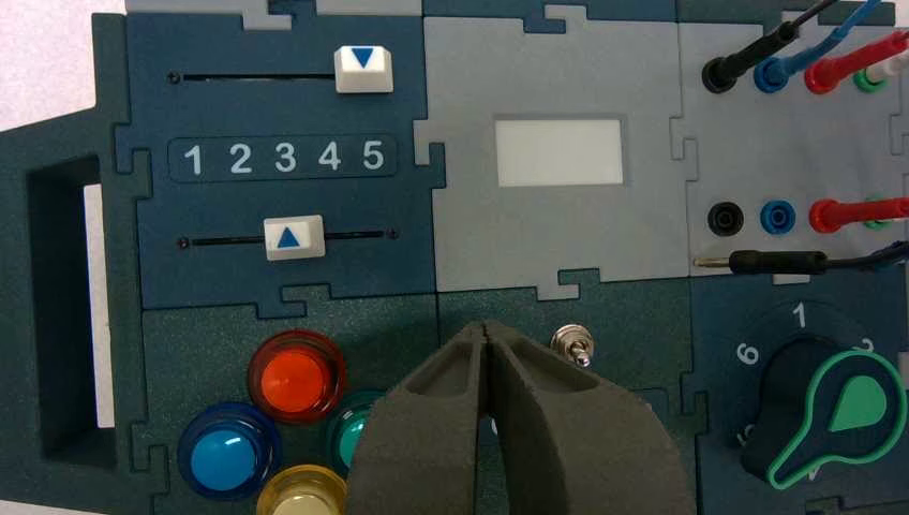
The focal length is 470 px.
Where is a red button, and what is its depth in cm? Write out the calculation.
Position in the image: (295, 378)
Edge pixels: (248, 376), (344, 376)
Size in the image = 344 − 248 = 96 px
True size ≈ 3.1 cm
Depth = focal length × true size / size in the image = 470 × 3.1 / 96 = 15.2 cm
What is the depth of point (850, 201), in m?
0.189
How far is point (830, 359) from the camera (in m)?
0.165
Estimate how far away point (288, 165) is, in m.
0.159
